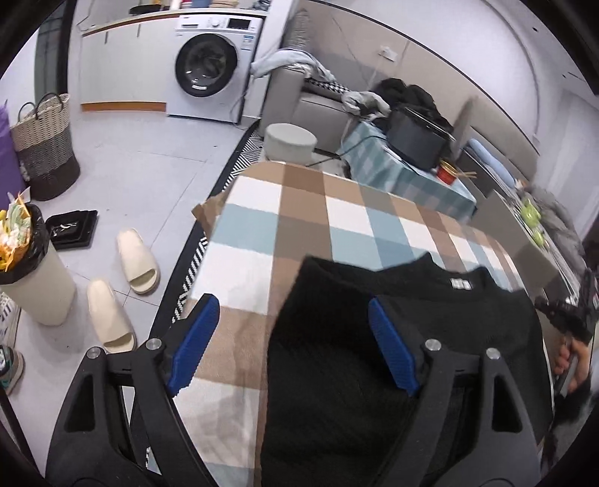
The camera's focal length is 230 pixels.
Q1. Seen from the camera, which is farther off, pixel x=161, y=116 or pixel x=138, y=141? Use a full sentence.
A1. Of pixel x=161, y=116 and pixel x=138, y=141, the one sitting further away is pixel x=161, y=116.

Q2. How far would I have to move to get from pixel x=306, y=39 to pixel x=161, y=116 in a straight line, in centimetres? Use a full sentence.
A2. Measured in 3D, the distance from pixel x=306, y=39 to pixel x=161, y=116 is 125 cm.

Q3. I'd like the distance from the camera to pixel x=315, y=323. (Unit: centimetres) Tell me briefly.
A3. In camera coordinates, pixel x=315, y=323 has a depth of 16 cm.

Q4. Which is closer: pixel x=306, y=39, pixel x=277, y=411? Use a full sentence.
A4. Of pixel x=277, y=411 and pixel x=306, y=39, the one nearer the lens is pixel x=277, y=411.

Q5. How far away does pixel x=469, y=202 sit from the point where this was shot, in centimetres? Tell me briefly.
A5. Pixel x=469, y=202 lies at roughly 91 cm from the camera.

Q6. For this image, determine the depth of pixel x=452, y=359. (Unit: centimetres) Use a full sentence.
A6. The distance from the camera to pixel x=452, y=359 comes out to 5 cm.

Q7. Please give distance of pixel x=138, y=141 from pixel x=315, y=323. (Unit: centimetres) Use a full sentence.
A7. A straight line from pixel x=138, y=141 to pixel x=315, y=323 would be 155 cm long.

